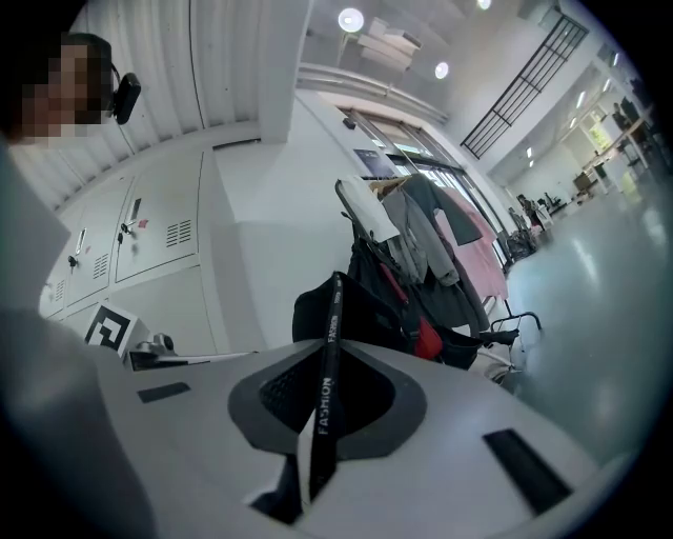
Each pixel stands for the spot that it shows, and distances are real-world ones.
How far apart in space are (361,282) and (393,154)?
247.4cm

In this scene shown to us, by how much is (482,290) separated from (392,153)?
2.288 meters

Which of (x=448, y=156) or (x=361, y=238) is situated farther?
(x=448, y=156)

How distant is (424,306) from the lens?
0.775 m

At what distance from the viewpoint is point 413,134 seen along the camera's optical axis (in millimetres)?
3296

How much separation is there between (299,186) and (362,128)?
7.957ft

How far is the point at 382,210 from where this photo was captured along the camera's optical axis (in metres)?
0.758

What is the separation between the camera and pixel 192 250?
11.28 inches

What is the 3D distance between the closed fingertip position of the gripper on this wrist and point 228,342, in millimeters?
253

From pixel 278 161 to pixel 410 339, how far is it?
140.4 centimetres

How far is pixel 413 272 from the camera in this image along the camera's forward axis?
0.698m

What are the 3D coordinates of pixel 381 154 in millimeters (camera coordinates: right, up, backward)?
(511, 1209, -1484)

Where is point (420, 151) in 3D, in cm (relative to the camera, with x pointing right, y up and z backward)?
(168.6, 224.7, -249.9)

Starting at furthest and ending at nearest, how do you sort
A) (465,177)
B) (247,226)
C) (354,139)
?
(465,177) > (354,139) > (247,226)

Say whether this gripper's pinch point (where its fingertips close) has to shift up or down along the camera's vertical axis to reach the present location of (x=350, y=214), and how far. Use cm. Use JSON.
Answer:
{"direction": "up", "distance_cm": 30.3}

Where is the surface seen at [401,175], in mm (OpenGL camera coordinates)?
(671, 904, -1399)

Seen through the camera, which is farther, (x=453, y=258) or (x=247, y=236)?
(x=247, y=236)

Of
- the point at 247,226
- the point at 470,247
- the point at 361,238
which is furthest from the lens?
the point at 470,247

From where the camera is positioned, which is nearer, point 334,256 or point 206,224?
point 206,224

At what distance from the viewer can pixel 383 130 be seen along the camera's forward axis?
289.5cm

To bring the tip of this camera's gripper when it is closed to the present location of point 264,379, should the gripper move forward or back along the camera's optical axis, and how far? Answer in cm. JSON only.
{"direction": "back", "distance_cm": 4.9}

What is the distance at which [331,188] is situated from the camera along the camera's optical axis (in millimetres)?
1097

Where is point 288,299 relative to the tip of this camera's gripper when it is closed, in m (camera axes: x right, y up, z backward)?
(-0.208, -0.108, -0.622)

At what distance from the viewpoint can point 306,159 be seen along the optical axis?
1169mm

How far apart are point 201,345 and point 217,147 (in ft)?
5.252

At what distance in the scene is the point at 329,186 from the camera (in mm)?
1099

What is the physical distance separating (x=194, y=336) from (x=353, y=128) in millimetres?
2339
